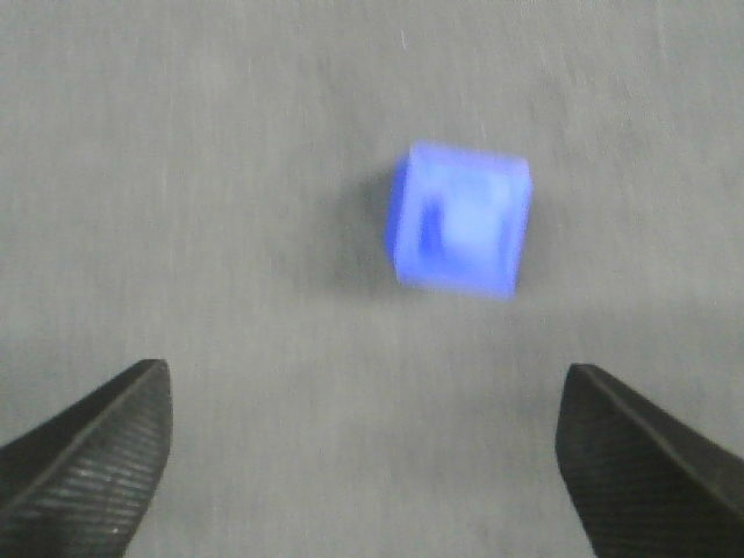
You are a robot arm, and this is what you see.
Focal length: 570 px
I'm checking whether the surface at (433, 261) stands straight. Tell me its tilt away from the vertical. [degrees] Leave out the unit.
80

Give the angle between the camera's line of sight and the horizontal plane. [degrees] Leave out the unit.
82

